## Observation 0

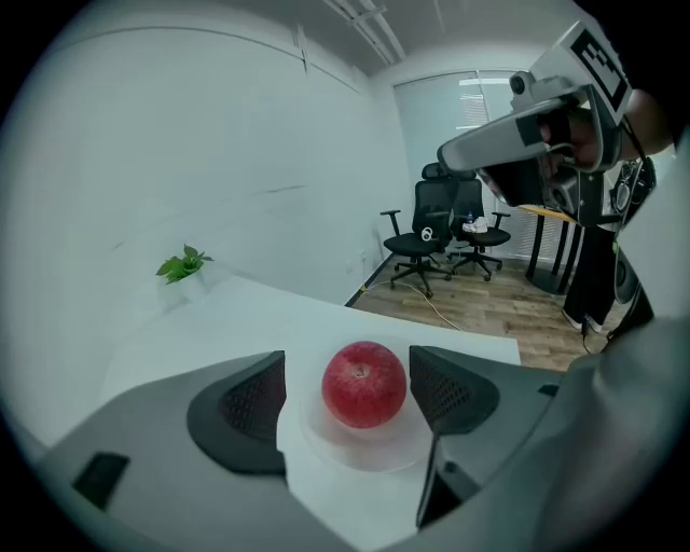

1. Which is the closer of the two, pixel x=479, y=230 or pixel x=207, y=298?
pixel x=207, y=298
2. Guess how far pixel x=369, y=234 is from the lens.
173 cm
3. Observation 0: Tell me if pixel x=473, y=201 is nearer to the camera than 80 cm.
nope
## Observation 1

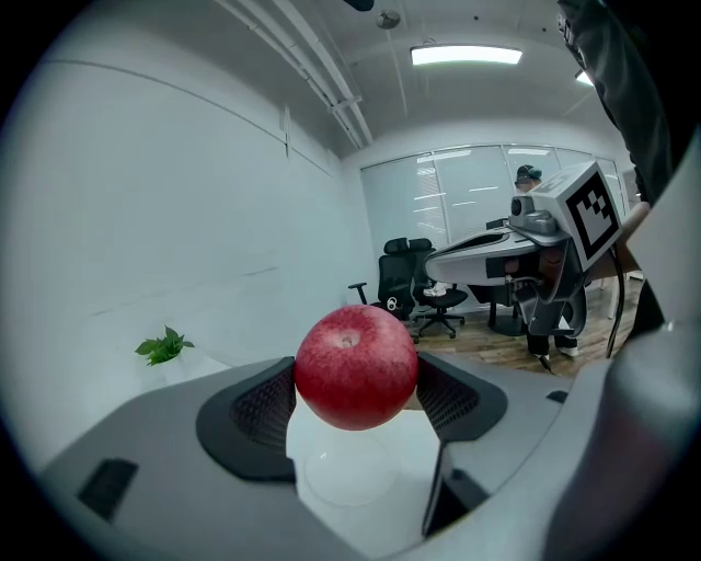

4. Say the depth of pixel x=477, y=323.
182 cm
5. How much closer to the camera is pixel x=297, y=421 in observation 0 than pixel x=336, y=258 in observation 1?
181 cm
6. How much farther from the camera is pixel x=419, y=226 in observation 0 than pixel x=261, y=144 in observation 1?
76 cm
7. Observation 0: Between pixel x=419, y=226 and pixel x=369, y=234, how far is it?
58 cm
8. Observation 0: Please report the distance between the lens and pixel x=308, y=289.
110 cm
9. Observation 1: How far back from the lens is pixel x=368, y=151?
224 cm
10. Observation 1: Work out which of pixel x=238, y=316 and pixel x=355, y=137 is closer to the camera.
pixel x=238, y=316
